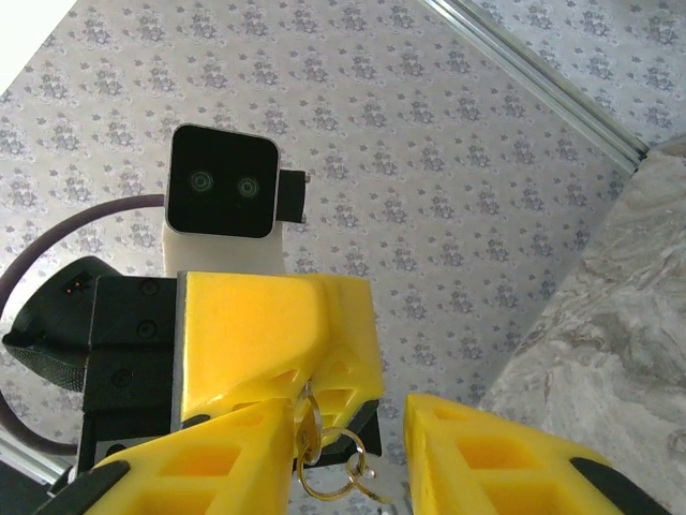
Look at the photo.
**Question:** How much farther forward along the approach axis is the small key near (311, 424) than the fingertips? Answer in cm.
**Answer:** 0.8 cm.

